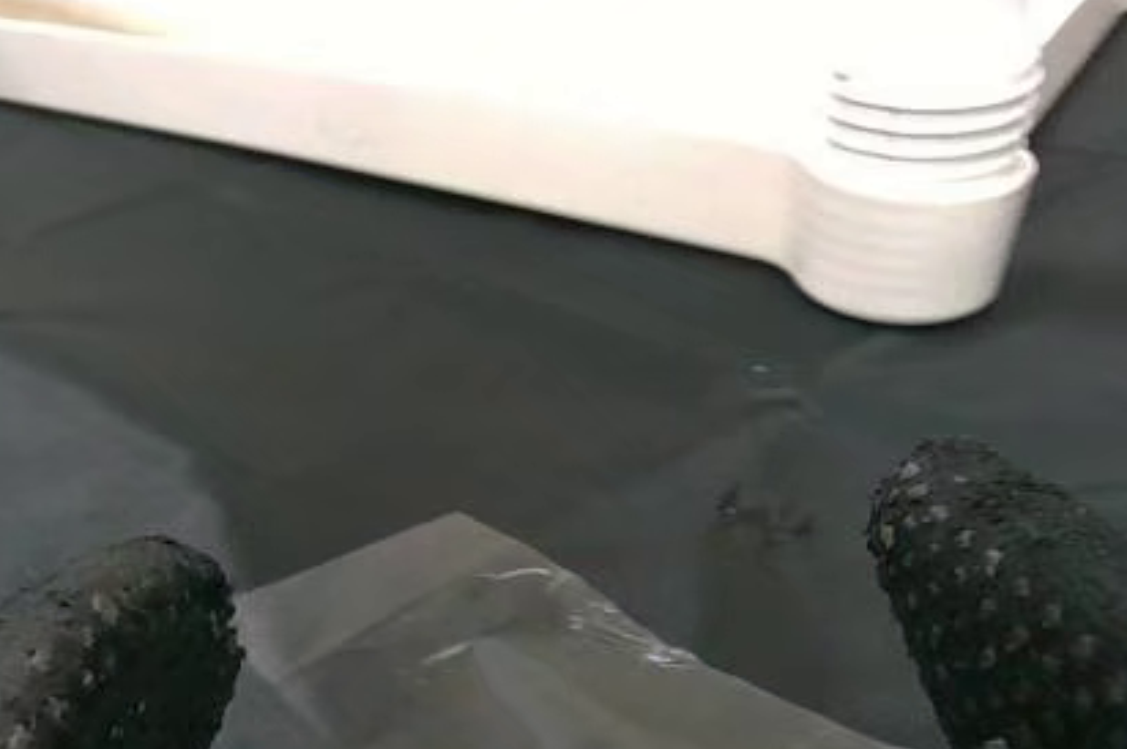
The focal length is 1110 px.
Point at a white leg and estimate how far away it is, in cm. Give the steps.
Location: (920, 170)
Endpoints: (843, 41), (1037, 88)
Apparent size = √((1037 - 843)² + (88 - 41)²) = 200 px
True size ≈ 4.9 cm
Distance = focal length × true size / apparent size = 1110 × 4.9 / 200 = 27.2 cm
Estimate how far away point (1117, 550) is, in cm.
7.7
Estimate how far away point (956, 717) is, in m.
0.09
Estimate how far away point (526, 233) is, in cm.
37.3
